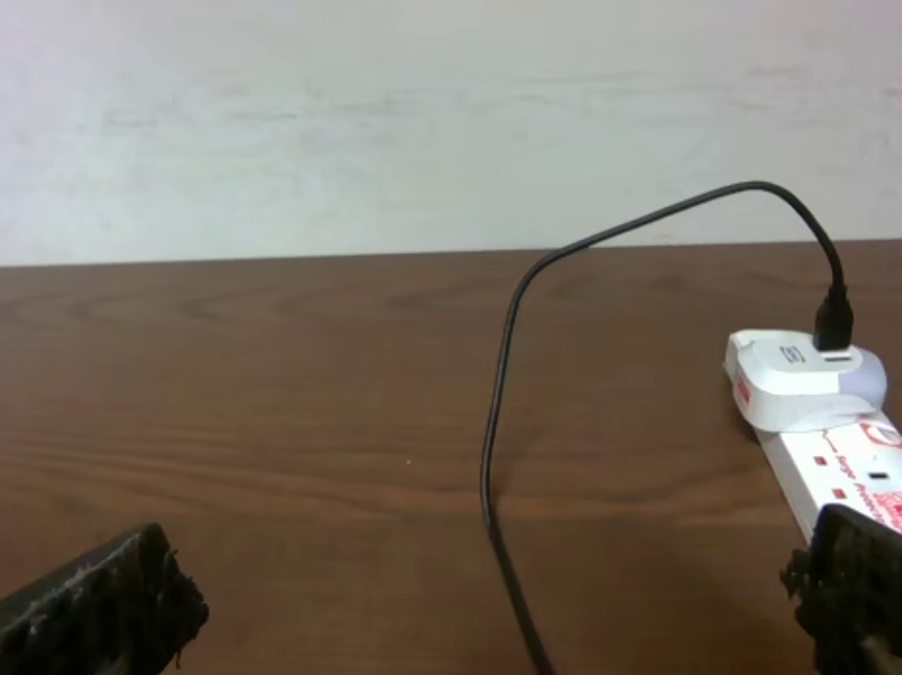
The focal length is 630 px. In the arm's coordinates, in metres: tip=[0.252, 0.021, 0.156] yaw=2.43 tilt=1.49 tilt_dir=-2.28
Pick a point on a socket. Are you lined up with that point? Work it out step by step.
Socket: at (870, 474)
Where the gripper would land if lowered vertically: below the picture
Error right in the picture: about 0.169 m
Error up in the picture: about 0.153 m
Picture right, in the arm's axes = (cos(yaw), sin(yaw)) = (cos(2.43), sin(2.43)) = (-0.757, 0.653)
Picture up, in the arm's axes = (-sin(yaw), cos(yaw)) = (-0.653, -0.757)
Move = error right * picture right + error up * picture up = 0.169 * (-0.757, 0.653) + 0.153 * (-0.653, -0.757) = (-0.228, -0.005) m
Goal = tip + move = (0.252, 0.021) + (-0.228, -0.005) = (0.024, 0.016) m
Length of the move = sqrt((-0.228)^2 + (-0.005)^2) = 0.228 m
Lined up (within 0.02 m)? 0.228 >= 0.02, so no
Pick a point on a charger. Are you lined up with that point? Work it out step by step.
Charger: at (806, 380)
Where the gripper would land if lowered vertically: below the picture
Error right in the picture: about 0.160 m
Error up in the picture: about 0.207 m
Picture right, in the arm's axes = (cos(yaw), sin(yaw)) = (cos(2.43), sin(2.43)) = (-0.757, 0.653)
Picture up, in the arm's axes = (-sin(yaw), cos(yaw)) = (-0.653, -0.757)
Move = error right * picture right + error up * picture up = 0.160 * (-0.757, 0.653) + 0.207 * (-0.653, -0.757) = (-0.256, -0.052) m
Goal = tip + move = (0.252, 0.021) + (-0.256, -0.052) = (-0.004, -0.031) m
Length of the move = sqrt((-0.256)^2 + (-0.052)^2) = 0.261 m
Lined up (within 0.02 m)? 0.261 >= 0.02, so no
